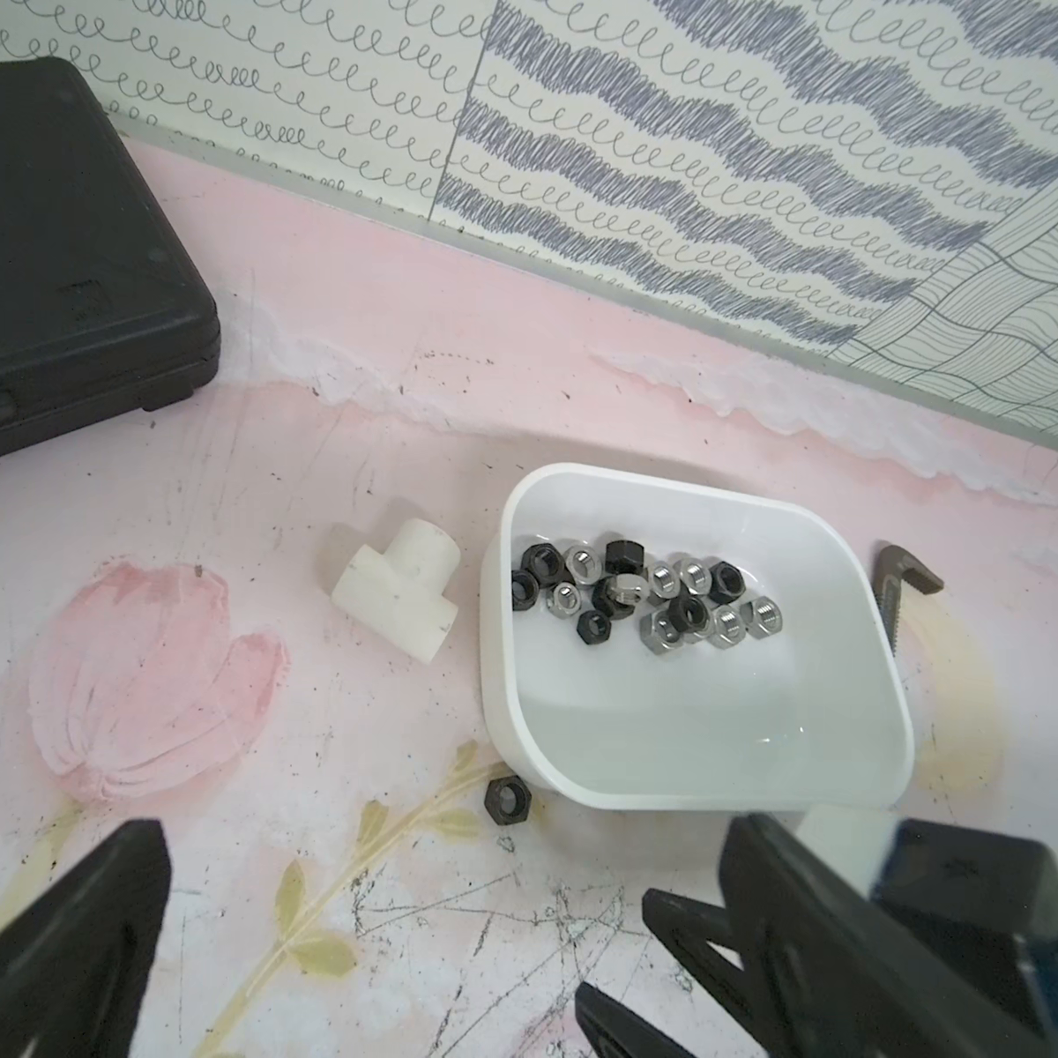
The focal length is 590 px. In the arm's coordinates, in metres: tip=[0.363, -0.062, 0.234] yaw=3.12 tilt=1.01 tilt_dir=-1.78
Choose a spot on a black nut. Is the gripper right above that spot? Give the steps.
Black nut: pixel (506, 791)
Going straight down, the gripper lands at: (316, 866)
Offset right in the image ≈ 0.094 m
Offset up in the image ≈ 0.032 m
Image right, in the arm's axes = (cos(yaw), sin(yaw)) = (cos(3.12), sin(3.12)) = (-1.000, 0.022)
Image up, in the arm's axes = (-sin(yaw), cos(yaw)) = (-0.022, -1.000)
Move = offset right × image right + offset up × image up = 0.094 × (-1.000, 0.022) + 0.032 × (-0.022, -1.000) = (-0.095, -0.030) m
Target = tip + move = (0.363, -0.062) + (-0.095, -0.030) = (0.268, -0.092) m
Distance to move = √((-0.095)² + (-0.030)²) = 0.100 m
Lined up (within 0.02 m)? 0.100 ≥ 0.02, so no
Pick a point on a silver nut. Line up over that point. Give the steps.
Silver nut: pixel (759, 611)
Going straight down, the gripper lands at: (316, 866)
Offset right in the image ≈ 0.279 m
Offset up in the image ≈ 0.141 m
Image right, in the arm's axes = (cos(yaw), sin(yaw)) = (cos(3.12), sin(3.12)) = (-1.000, 0.022)
Image up, in the arm's axes = (-sin(yaw), cos(yaw)) = (-0.022, -1.000)
Move = offset right × image right + offset up × image up = 0.279 × (-1.000, 0.022) + 0.141 × (-0.022, -1.000) = (-0.282, -0.135) m
Target = tip + move = (0.363, -0.062) + (-0.282, -0.135) = (0.081, -0.197) m
Distance to move = √((-0.282)² + (-0.135)²) = 0.313 m
Lined up before moving (within 0.02 m)? 0.313 ≥ 0.02, so no
